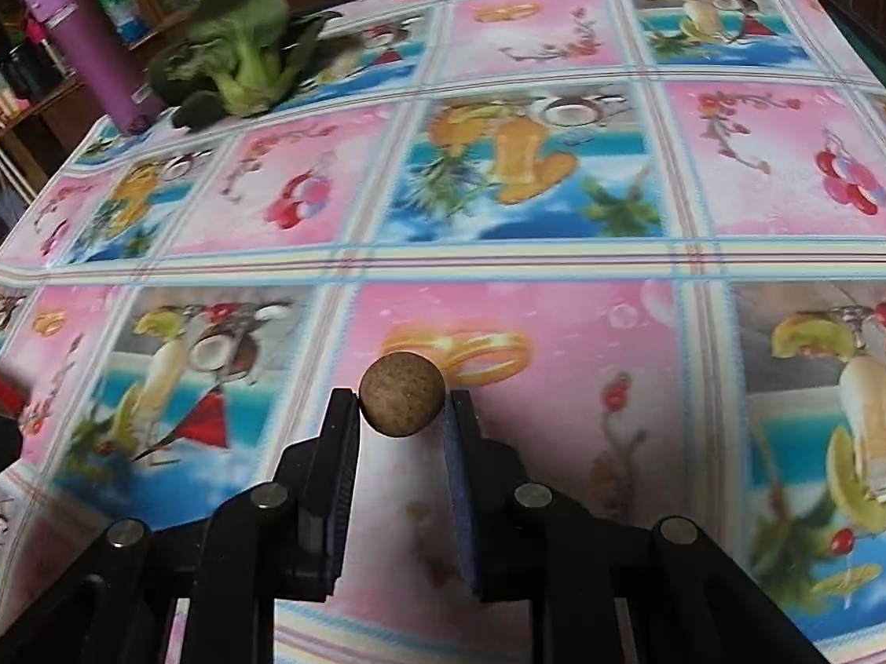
What gripper opening do I need for the brown round fruit at column 399, row 390? (in inches) Number only.

0.9

